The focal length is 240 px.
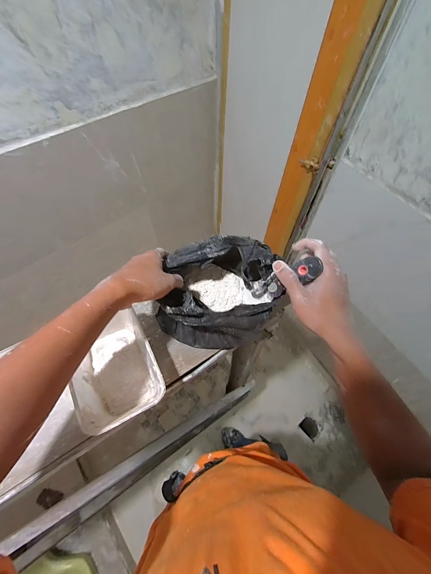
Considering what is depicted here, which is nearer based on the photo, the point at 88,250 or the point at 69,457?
the point at 69,457

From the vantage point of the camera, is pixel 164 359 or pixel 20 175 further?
pixel 20 175

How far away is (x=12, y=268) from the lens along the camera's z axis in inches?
42.02

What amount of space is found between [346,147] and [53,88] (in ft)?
3.173

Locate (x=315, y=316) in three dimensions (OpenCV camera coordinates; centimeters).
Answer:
(13.2, 3.9, 31.9)

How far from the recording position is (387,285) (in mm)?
881

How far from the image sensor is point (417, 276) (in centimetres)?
77.7

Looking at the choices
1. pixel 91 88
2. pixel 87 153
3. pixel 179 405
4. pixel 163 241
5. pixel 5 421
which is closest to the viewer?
pixel 5 421

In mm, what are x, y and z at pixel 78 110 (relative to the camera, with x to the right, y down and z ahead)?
(-490, -635, 868)

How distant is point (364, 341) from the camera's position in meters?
1.072

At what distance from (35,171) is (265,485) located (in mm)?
1173

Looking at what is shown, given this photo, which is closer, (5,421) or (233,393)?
(5,421)

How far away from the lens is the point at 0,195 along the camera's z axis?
0.886 m

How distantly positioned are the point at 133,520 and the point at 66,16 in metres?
1.894

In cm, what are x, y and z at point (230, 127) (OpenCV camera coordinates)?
(7.4, -76.0, 115.4)

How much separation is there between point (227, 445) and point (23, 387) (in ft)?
4.262

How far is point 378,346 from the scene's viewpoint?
3.346ft

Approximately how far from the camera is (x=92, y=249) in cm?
123.3

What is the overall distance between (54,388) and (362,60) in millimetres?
921

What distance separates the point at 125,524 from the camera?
1095 millimetres

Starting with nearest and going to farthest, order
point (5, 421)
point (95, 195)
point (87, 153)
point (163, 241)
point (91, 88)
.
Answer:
point (5, 421) → point (91, 88) → point (87, 153) → point (95, 195) → point (163, 241)

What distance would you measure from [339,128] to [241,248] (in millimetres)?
641

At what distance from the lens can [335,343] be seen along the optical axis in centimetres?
31.9
